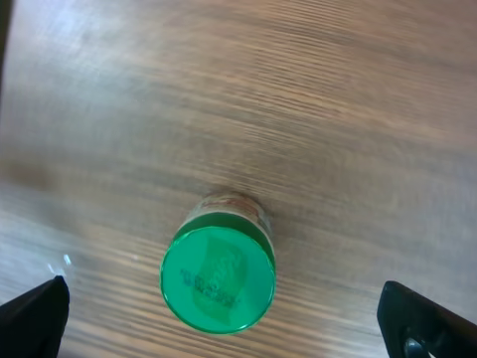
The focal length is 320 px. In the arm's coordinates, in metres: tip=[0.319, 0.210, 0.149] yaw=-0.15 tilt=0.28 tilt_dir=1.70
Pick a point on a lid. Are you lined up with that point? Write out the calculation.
Lid: at (218, 276)
Spot straight below the gripper: (235, 219)
Gap right in the picture ≈ -0.009 m
Gap up in the picture ≈ -0.028 m
Picture right, in the arm's axes = (cos(yaw), sin(yaw)) = (cos(-0.15), sin(-0.15)) = (0.989, -0.149)
Picture up, in the arm's axes = (-sin(yaw), cos(yaw)) = (0.149, 0.989)
Move = gap right × picture right + gap up × picture up = -0.009 × (0.989, -0.149) + (-0.028) × (0.149, 0.989) = (-0.013, -0.026) m
New position = tip + move = (0.319, 0.210) + (-0.013, -0.026) = (0.306, 0.184) m
Distance to move = √((-0.013)² + (-0.026)²) = 0.029 m
Lined up (within 0.02 m)? 0.029 ≥ 0.02, so no
